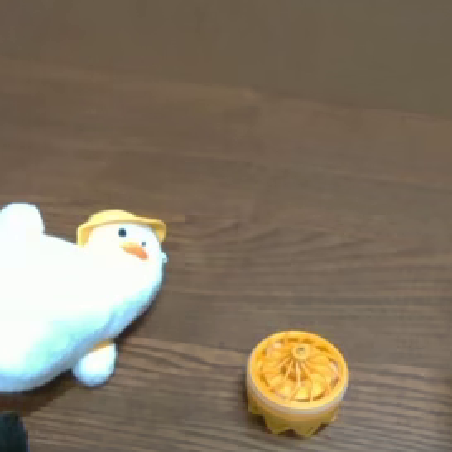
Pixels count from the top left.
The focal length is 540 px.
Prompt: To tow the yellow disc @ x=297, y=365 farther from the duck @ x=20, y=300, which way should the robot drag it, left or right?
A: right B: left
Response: A

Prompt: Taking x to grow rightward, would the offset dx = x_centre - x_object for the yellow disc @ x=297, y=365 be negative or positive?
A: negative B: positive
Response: A

